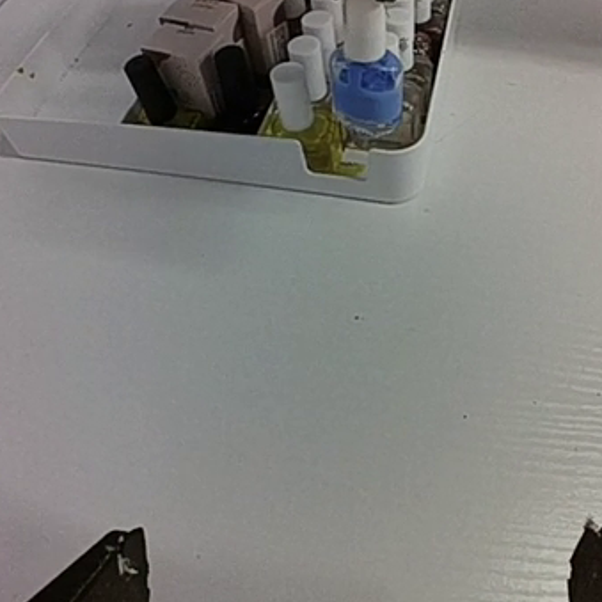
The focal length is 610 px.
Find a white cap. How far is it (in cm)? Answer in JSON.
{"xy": [304, 50], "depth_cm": 26.6}
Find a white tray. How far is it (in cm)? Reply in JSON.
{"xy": [84, 47], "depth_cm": 39.1}
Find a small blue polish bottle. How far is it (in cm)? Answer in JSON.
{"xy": [368, 82], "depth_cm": 23.9}
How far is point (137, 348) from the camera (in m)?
0.263
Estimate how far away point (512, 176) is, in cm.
30.6
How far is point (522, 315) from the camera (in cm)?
26.2
